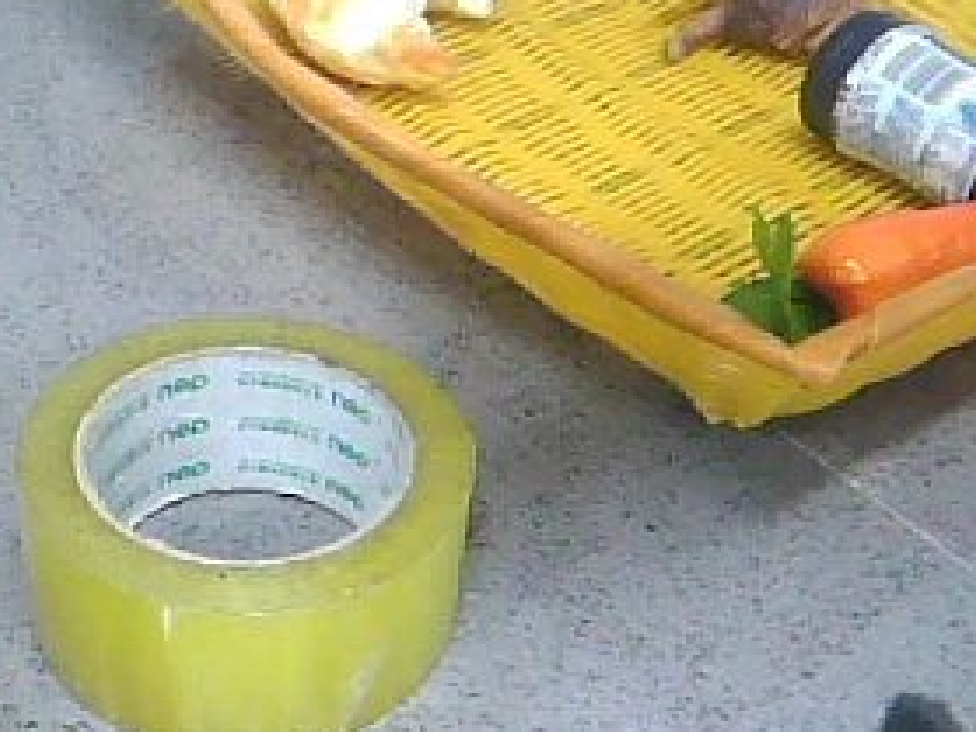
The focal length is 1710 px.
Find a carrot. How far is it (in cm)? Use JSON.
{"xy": [865, 260], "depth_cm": 49.6}
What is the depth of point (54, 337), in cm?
52.0
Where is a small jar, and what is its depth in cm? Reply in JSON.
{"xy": [904, 103], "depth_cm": 57.3}
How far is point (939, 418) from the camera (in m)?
0.518
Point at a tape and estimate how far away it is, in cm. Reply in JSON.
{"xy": [236, 656], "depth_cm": 38.3}
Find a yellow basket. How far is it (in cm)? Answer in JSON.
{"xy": [599, 166], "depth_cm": 60.0}
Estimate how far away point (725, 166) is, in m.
0.606
